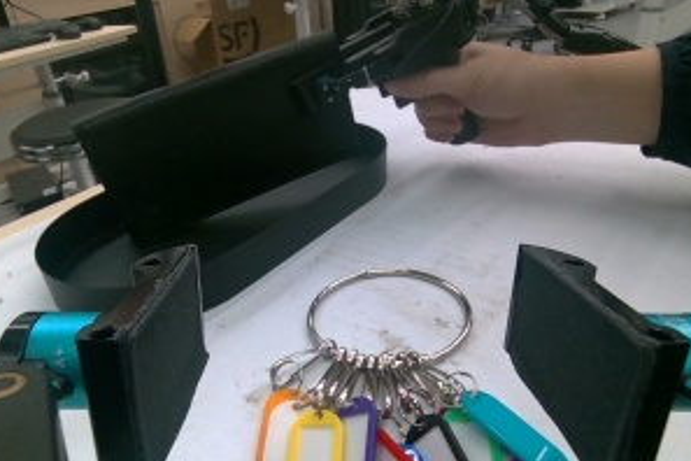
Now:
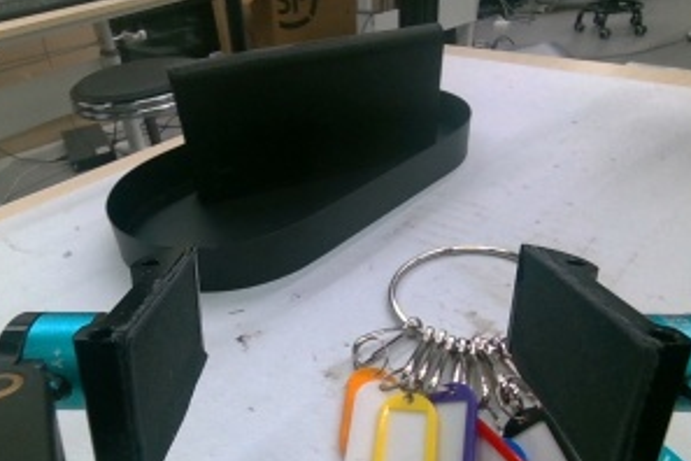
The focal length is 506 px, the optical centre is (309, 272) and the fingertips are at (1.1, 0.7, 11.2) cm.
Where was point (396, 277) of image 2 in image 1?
[315, 303]
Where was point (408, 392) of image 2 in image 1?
[318, 409]
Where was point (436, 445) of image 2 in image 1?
[341, 456]
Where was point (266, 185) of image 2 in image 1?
[196, 222]
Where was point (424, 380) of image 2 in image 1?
[334, 397]
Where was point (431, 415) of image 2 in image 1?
[338, 429]
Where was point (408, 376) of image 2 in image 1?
[318, 394]
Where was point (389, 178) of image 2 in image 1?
[308, 209]
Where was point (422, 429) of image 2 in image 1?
[330, 442]
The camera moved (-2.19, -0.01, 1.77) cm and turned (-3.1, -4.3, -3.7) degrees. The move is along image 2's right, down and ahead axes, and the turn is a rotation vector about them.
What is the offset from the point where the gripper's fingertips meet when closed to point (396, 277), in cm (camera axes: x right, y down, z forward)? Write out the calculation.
In image 1: (315, 303)
Lens distortion: small
Corrected for the turn = (315, 303) rotated by (3.1, 4.3, 3.7) degrees = (352, 277)
Parallax in x = 352 − 396 = -44 px
Pixels from centre = 352 − 309 = 43 px
Depth = (focal length × move right − pixels from centre × move ahead) / parallax = (506 × (-2.19) − 43 × 1.77) / (-44) = (-1108.14 − 76.11) / (-44) = -1184.25 / (-44) = 26.9 cm
Right of the camera = (x − centre x) × depth / focal length = (396 − 309) × 26.9 / 506 = 4.6 cm
Down from the camera = (y − centre y) × depth / focal length = (277 − 272) × 26.9 / 506 = 0.3 cm
From the fingertips = (right, down, depth) − fingertips = (4.6, 0.3, 26.9) − (1.1, 0.7, 11.2) = (3.5, -0.4, 15.7) cm
If I closed now, would that point be between the fingertips? no
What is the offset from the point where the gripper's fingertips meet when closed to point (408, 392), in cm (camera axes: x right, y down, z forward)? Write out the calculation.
In image 1: (318, 409)
Lens distortion: small
Corrected for the turn = (318, 409) rotated by (3.1, 4.3, 3.7) degrees = (348, 382)
Parallax in x = 348 − 408 = -60 px
Pixels from centre = 348 − 309 = 39 px
Depth = (focal length × move right − pixels from centre × move ahead) / parallax = (506 × (-2.19) − 39 × 1.77) / (-60) = (-1108.14 − 69.03) / (-60) = -1177.17 / (-60) = 19.6 cm
Right of the camera = (x − centre x) × depth / focal length = (408 − 309) × 19.6 / 506 = 3.8 cm
Down from the camera = (y − centre y) × depth / focal length = (392 − 272) × 19.6 / 506 = 4.6 cm
From the fingertips = (right, down, depth) − fingertips = (3.8, 4.6, 19.6) − (1.1, 0.7, 11.2) = (2.7, 3.9, 8.4) cm
If I closed now, would that point be between the fingertips? no
